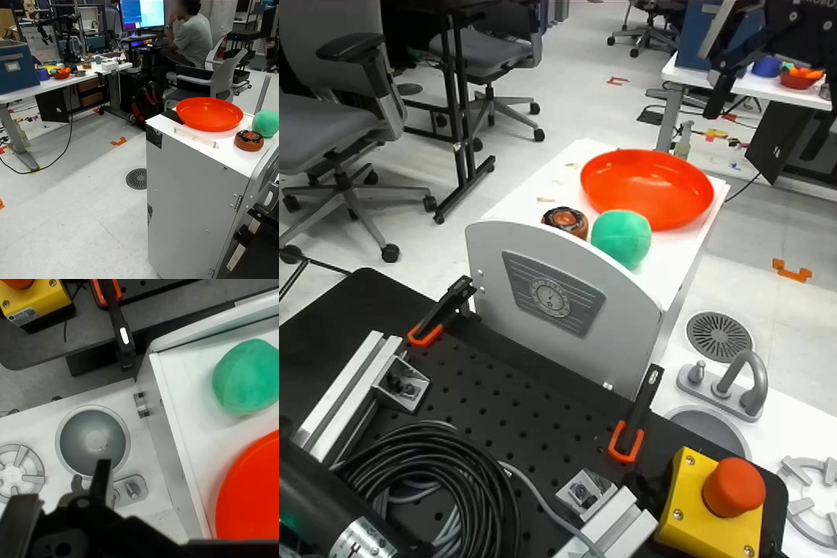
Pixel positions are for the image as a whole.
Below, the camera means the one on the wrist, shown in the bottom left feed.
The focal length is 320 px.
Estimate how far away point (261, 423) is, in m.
0.32
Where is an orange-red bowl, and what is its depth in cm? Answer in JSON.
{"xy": [269, 484], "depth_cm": 32.0}
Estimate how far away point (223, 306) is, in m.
0.42
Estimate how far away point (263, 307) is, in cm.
26.1
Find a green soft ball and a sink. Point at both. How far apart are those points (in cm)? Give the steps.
Green soft ball: at (252, 377), depth ≈ 25.9 cm
Sink: at (92, 441), depth ≈ 73.1 cm
Difference across the image ≈ 21.0 cm
Depth difference = 73.1 - 25.9 = 47.2 cm
Total distance = sqrt(difference across the image^2 + depth difference^2) = sqrt(21.0^2 + 47.2^2) = 51.7 cm
